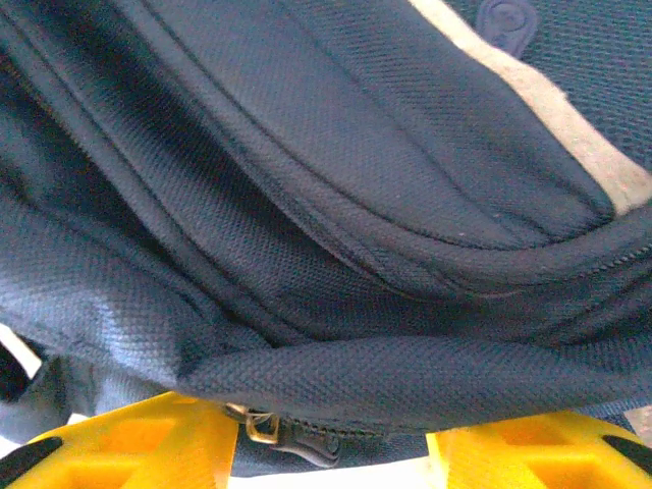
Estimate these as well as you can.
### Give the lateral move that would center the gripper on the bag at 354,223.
4 millimeters right.

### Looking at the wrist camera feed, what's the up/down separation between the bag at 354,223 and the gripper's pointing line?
44 millimeters up.

